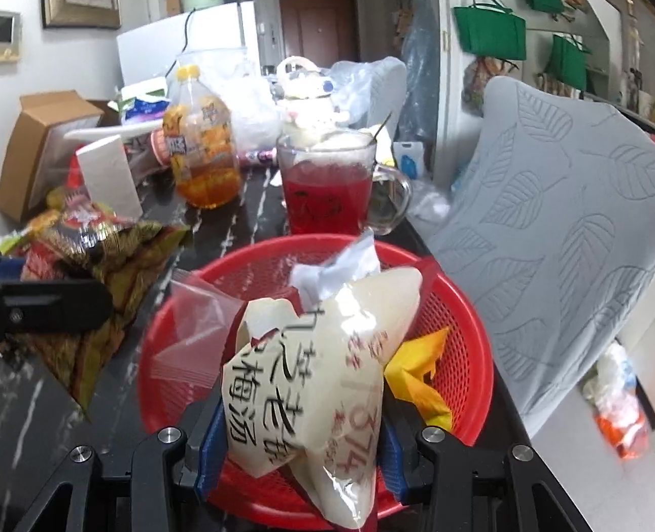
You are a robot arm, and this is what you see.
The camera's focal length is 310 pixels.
From the surface at <165, 91> to the surface at <149, 339> it is 758 mm.
From where the picture was taken, the surface at <526, 418> is about 336 mm away.
The z-distance from the camera to the surface at <165, 91> is 625 mm.
The distance from the camera to the surface at <149, 339> is 136 mm.
Of the pair the surface at <376, 358> and the surface at <206, 296>, the one farther out is the surface at <206, 296>.
The surface at <528, 504> has a depth from the camera of 42 mm.
The camera is separated from the surface at <294, 74> by 463 mm.
